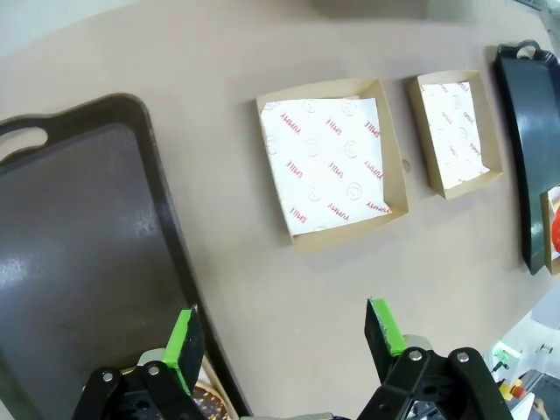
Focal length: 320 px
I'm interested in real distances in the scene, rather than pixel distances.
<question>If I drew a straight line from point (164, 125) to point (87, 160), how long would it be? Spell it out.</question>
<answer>Eight centimetres</answer>
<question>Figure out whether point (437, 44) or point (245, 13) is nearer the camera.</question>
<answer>Point (245, 13)</answer>
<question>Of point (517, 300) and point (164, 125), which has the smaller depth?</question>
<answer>Point (164, 125)</answer>
